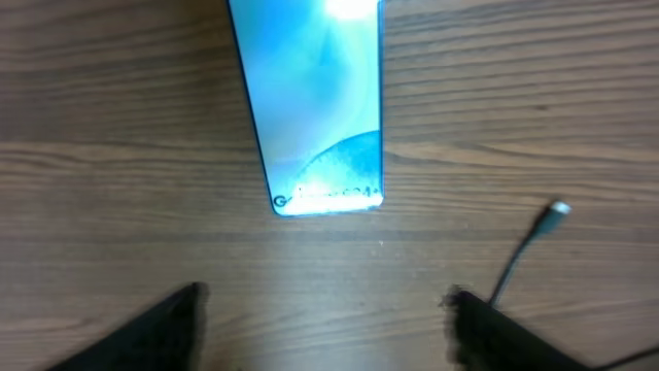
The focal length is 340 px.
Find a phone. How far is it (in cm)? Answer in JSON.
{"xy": [307, 40], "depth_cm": 16.5}
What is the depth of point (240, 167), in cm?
21.5
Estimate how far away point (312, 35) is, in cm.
16.4
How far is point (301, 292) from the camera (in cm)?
28.0
